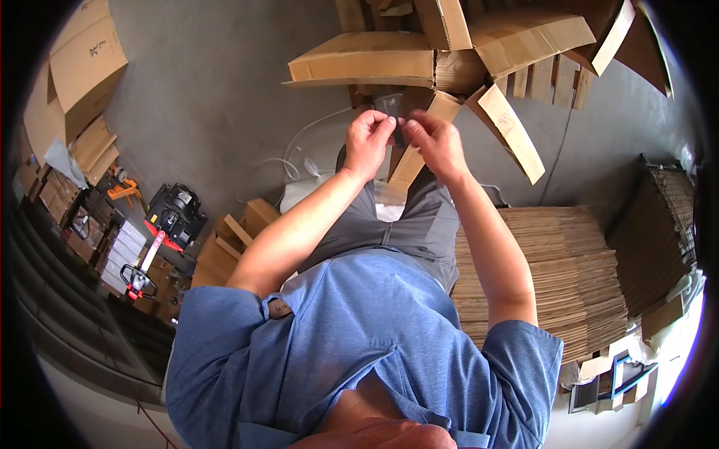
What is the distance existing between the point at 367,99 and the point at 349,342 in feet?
3.200

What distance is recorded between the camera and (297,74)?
40.5cm

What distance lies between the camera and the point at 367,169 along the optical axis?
1.230ft

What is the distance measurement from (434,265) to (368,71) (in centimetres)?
45.6

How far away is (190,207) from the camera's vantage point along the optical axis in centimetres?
177.0

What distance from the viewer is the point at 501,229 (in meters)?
0.311

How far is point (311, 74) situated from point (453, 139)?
31.4cm

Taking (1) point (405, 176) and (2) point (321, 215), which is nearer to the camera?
(2) point (321, 215)

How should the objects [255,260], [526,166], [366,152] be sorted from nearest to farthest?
[255,260] < [366,152] < [526,166]

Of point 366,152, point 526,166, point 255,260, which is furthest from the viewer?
point 526,166

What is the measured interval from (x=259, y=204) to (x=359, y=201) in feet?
3.777

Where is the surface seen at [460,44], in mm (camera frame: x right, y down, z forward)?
(187, -324, 302)

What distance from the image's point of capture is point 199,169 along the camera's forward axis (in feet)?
5.239

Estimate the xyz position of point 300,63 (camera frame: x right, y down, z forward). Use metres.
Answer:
(-0.122, -0.322, 0.386)

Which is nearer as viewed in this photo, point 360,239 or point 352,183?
point 352,183

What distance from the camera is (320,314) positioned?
24.2 cm

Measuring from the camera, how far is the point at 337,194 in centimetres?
37.2

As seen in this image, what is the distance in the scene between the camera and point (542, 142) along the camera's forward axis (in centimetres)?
84.8

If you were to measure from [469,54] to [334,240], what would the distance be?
0.518 metres

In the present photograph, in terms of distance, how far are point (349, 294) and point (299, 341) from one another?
0.090 m

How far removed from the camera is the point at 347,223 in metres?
0.597

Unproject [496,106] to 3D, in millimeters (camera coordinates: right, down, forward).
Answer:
(276, -229, 363)

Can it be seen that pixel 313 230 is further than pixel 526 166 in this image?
No
